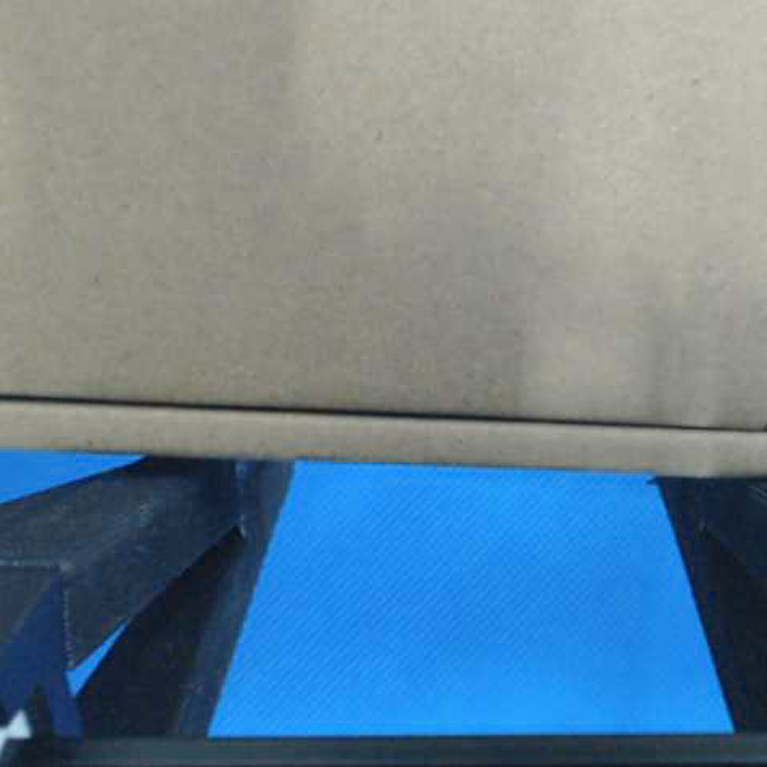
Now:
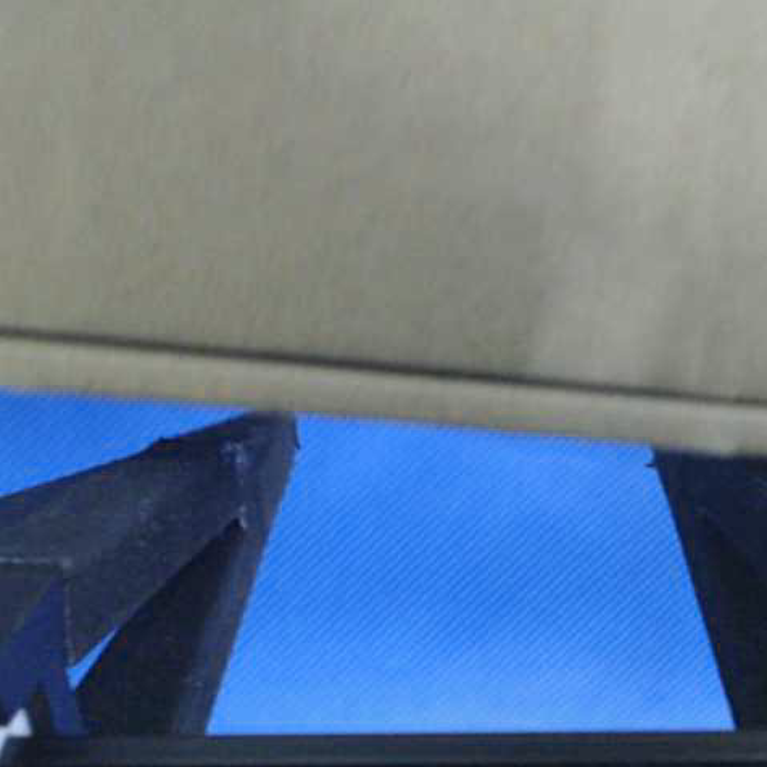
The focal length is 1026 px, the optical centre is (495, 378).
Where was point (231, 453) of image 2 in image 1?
moved
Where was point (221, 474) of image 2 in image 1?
on the gripper
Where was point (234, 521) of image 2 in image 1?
on the gripper
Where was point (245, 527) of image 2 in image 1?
on the gripper
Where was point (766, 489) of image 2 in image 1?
on the gripper
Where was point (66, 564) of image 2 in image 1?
on the gripper
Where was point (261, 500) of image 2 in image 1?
on the gripper
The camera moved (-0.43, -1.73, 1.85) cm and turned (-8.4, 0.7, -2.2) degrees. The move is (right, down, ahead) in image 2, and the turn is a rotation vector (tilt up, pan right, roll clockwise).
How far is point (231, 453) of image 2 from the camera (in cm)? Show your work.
Same point in image 1: it moved, so can't triangulate
Depth by eye: about 13.7 cm
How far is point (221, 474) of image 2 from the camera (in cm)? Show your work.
Same point in image 1: it moves with the camera, so can't triangulate
Depth by eye: about 13.3 cm
